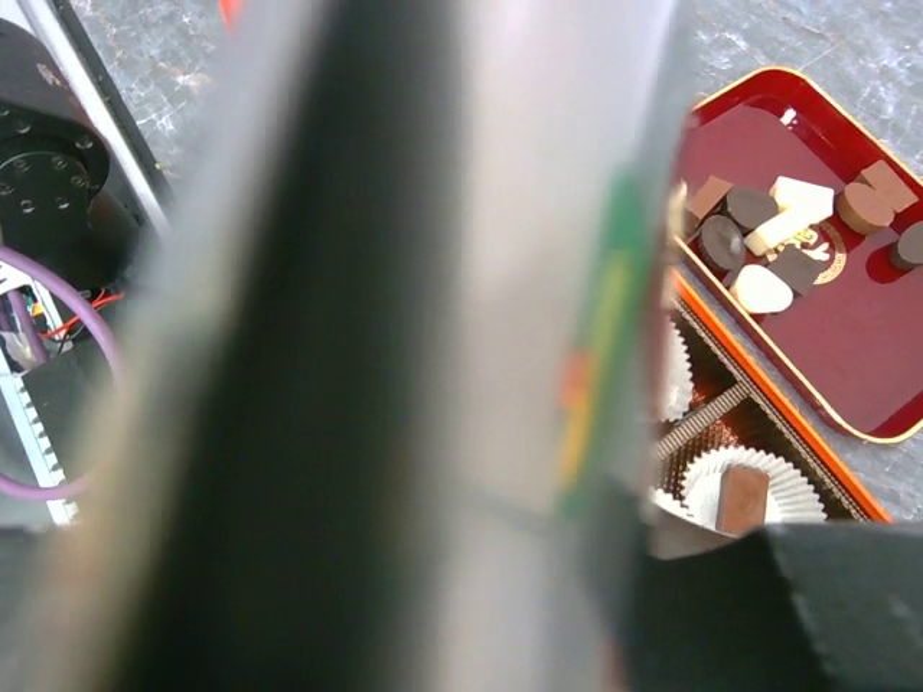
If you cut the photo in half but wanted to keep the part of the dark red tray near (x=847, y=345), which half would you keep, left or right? right
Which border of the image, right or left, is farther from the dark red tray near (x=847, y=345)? left
